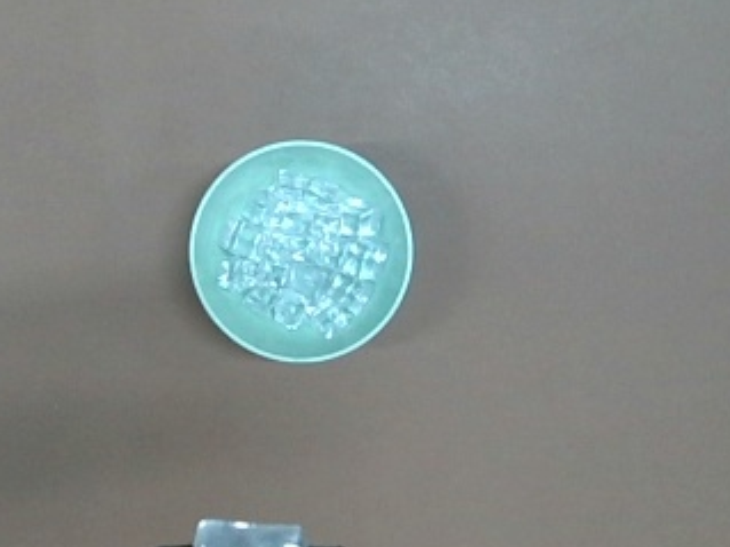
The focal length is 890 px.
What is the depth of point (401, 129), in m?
0.575
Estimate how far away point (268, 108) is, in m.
0.572
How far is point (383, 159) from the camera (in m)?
0.577
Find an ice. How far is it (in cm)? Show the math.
Pixel: (305, 255)
Edge pixels: (241, 211), (371, 293)
Span in pixels = sqrt((371 - 241)^2 + (293 - 211)^2) = 154 px
Real span: about 9.7 cm
Distance from the camera = focal length * real span / span in pixels = 890 * 9.7 / 154 = 56.1 cm
